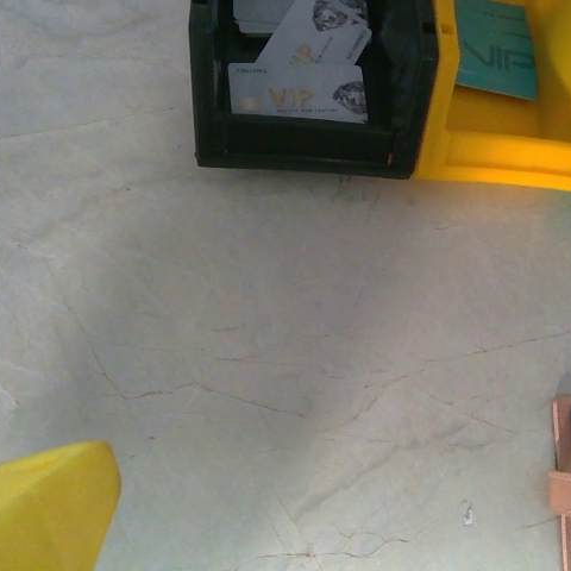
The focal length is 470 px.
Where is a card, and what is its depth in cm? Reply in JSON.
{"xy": [320, 32], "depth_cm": 30.2}
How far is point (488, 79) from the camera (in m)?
0.323
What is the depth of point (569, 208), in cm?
32.3
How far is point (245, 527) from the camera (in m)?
0.230
